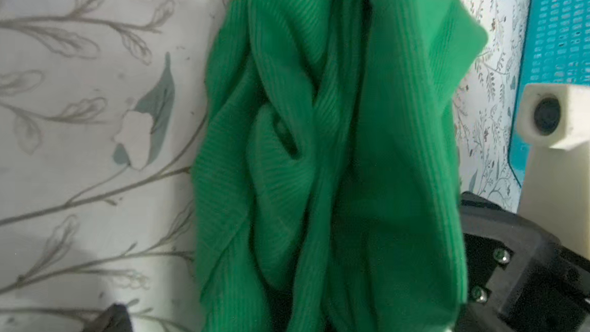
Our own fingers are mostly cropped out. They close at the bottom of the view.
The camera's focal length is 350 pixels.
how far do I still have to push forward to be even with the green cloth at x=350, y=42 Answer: ~5.4 centimetres
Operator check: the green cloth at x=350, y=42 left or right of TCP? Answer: right
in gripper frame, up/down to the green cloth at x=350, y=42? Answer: 5.9 centimetres up
